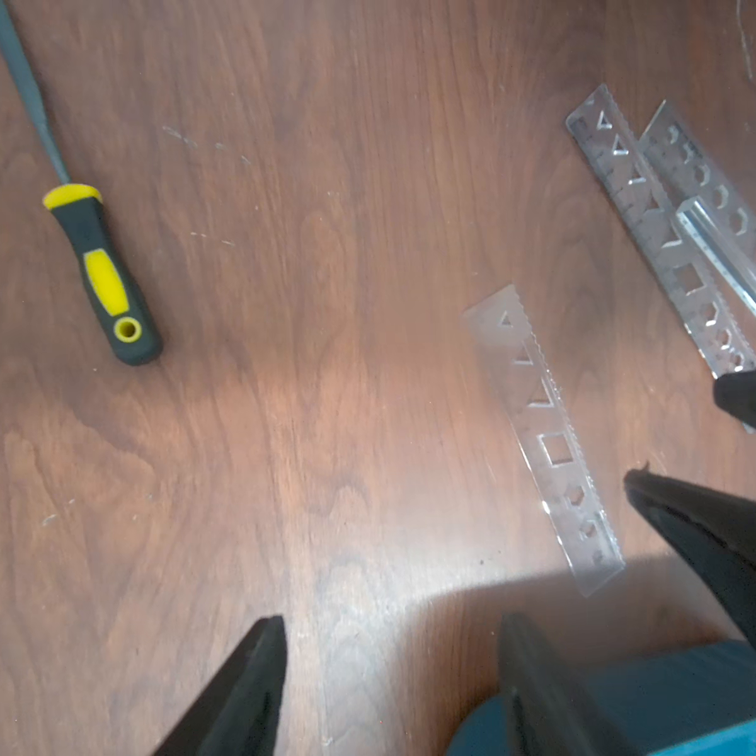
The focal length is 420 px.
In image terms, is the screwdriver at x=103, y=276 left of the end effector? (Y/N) Y
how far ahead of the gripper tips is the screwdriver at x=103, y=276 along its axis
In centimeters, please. 8.9 cm
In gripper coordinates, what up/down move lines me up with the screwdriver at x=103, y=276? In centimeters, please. up 5.2 cm
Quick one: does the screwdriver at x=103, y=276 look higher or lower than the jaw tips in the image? higher
